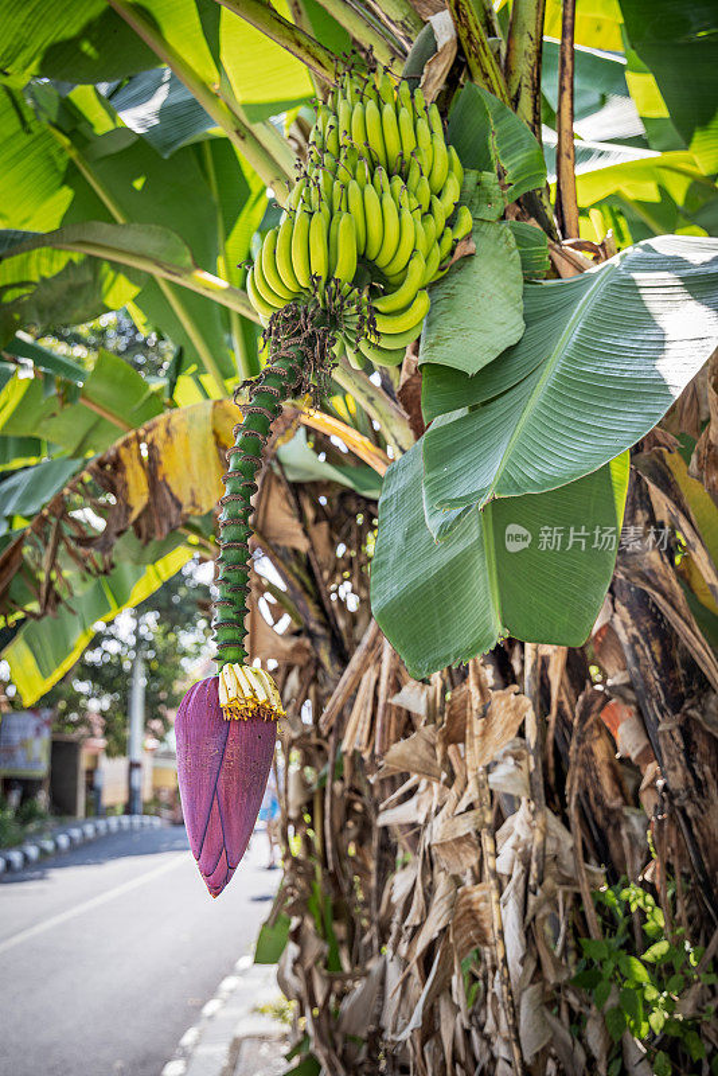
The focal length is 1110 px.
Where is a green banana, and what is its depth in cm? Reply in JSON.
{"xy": [301, 248], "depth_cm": 212.0}
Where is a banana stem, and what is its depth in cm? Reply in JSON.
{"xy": [241, 501], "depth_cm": 179.8}
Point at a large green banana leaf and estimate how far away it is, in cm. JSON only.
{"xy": [492, 566], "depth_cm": 218.8}
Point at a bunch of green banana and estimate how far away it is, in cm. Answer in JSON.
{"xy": [367, 219], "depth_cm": 216.4}
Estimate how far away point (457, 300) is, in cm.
219.8
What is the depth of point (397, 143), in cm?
231.8
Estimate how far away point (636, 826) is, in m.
3.058
